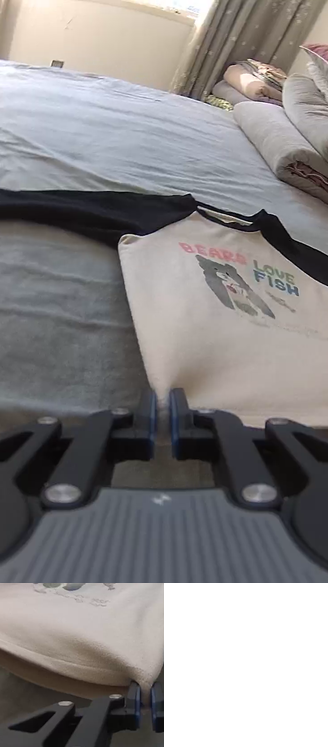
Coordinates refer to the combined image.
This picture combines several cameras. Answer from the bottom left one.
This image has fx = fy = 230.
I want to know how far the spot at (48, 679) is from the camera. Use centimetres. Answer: From the viewpoint of this photo, the spot at (48, 679) is 20.0 cm away.
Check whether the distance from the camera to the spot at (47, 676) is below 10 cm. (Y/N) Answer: N
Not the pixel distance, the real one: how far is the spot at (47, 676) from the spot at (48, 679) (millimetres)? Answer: Taking depth into account, the spot at (47, 676) and the spot at (48, 679) are 3 mm apart.
